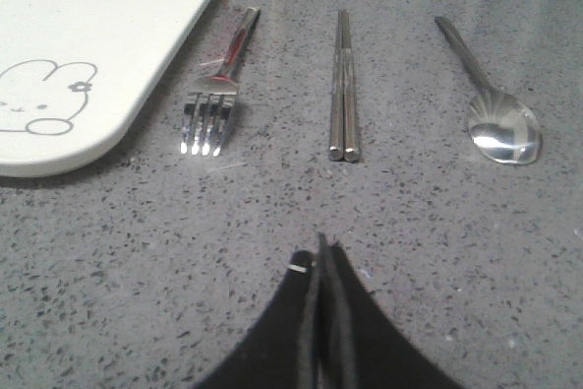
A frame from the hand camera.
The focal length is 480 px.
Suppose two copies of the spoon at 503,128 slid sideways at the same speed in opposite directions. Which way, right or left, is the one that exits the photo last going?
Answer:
Left.
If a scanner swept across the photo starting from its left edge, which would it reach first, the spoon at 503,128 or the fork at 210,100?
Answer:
The fork.
